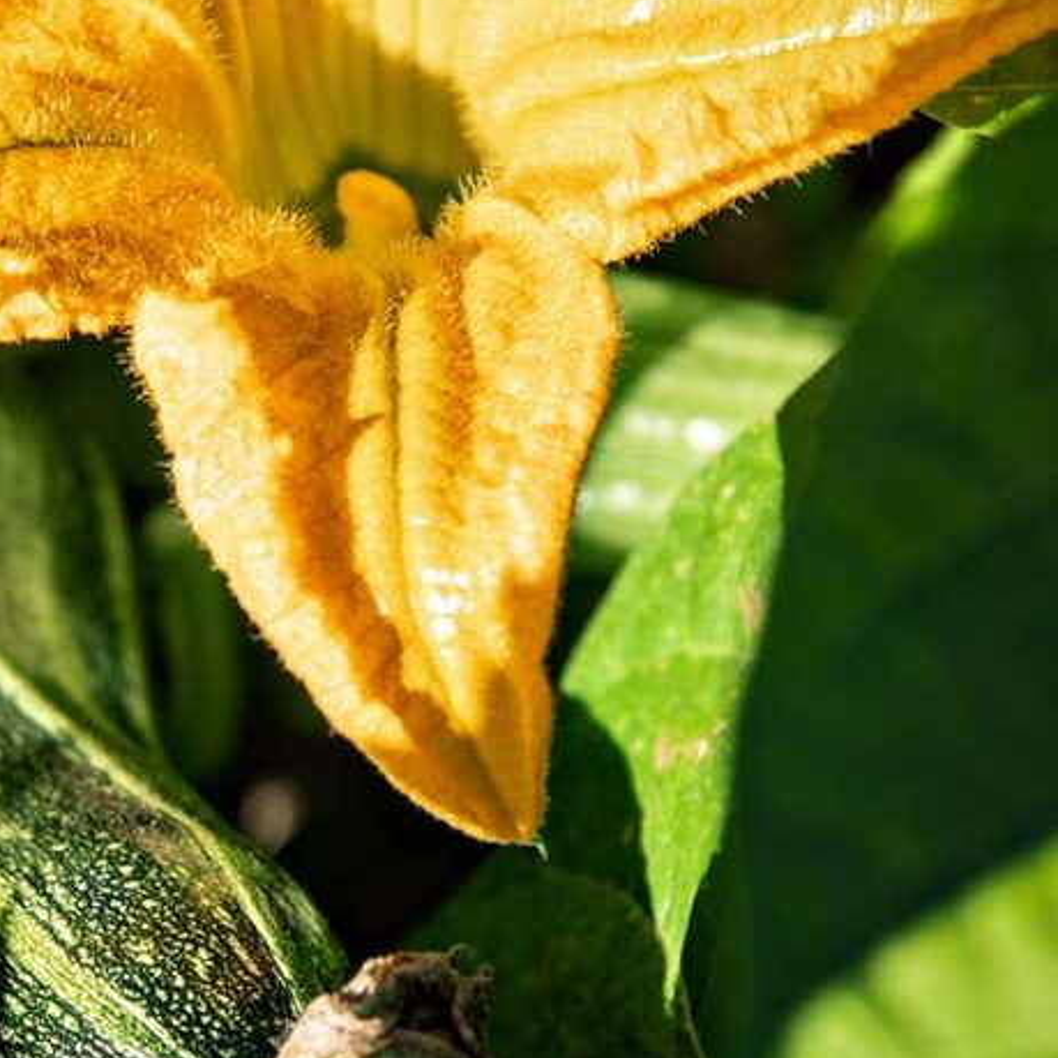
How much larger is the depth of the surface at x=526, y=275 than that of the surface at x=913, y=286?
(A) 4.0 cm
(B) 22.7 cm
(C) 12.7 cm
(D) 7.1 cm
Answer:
(D)
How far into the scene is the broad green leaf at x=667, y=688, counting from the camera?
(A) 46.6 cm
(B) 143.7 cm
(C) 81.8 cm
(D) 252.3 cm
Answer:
(A)
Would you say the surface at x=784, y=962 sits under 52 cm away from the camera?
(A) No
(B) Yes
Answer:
(B)
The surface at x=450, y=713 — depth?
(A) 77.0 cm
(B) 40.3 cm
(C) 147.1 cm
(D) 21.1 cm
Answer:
(B)
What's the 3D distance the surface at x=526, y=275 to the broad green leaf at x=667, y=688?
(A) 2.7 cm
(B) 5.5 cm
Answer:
(B)
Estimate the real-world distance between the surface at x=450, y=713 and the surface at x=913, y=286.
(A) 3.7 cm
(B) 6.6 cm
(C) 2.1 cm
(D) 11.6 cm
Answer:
(B)
